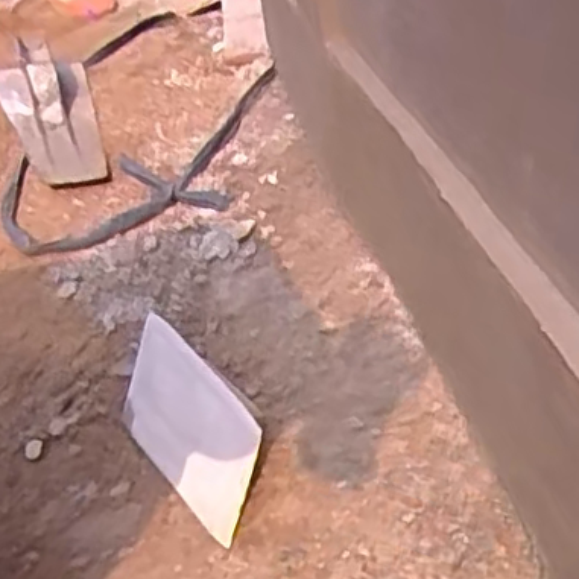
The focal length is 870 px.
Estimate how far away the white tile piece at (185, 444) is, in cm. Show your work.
Edge pixels: (150, 313), (229, 547)
Real size ~ 15.8 cm
Apparent size = sqrt((229 - 150)**2 + (547 - 313)**2) = 247 px
Distance = focal length * real size / apparent size = 870 * 15.8 / 247 = 55.7 cm
